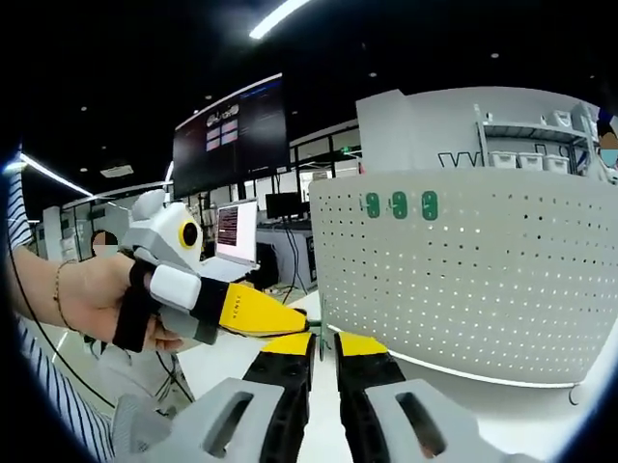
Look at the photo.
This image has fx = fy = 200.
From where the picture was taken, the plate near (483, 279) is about 22.8cm away.
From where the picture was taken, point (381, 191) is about 33.0cm away.
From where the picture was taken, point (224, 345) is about 43.2cm away.
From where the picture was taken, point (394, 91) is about 230.8cm away.
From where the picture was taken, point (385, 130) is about 257.0cm away.
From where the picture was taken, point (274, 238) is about 255.4cm away.
